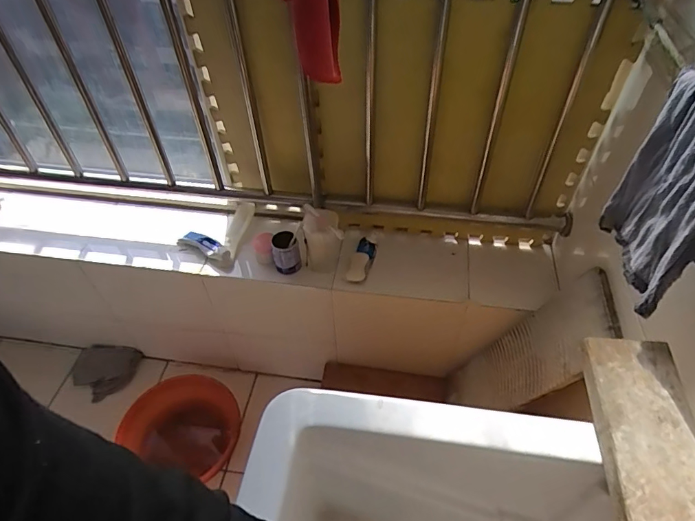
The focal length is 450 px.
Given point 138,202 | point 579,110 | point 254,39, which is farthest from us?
point 138,202

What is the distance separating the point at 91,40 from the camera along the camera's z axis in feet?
3.223

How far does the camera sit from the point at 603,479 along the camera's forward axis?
1.604 feet

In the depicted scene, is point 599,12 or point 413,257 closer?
point 599,12

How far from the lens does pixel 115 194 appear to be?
3.971ft

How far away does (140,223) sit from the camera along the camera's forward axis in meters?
1.254

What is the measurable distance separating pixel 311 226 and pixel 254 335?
44.3cm

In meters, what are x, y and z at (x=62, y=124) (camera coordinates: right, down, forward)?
(-0.777, -0.370, 1.246)

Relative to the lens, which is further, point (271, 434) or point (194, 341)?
point (194, 341)

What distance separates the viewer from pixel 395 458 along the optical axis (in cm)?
53.6

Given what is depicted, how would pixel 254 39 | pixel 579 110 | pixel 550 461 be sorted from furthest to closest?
pixel 254 39 → pixel 579 110 → pixel 550 461

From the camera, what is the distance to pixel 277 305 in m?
1.178

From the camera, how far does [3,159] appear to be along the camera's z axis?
51.48 inches

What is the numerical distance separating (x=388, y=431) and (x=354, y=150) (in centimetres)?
69.2

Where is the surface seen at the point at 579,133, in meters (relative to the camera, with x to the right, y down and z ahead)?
(0.464, -0.254, 0.883)

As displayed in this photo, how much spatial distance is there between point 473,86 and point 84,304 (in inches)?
45.57

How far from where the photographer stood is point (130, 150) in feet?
4.221

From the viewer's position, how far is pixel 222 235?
1.251 m

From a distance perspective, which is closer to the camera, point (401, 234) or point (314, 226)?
point (314, 226)

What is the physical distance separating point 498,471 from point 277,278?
28.94 inches

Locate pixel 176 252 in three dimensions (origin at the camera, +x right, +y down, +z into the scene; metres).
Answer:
(-0.451, -0.021, 1.196)

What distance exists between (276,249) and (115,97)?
1.763 feet

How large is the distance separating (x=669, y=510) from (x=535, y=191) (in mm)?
712
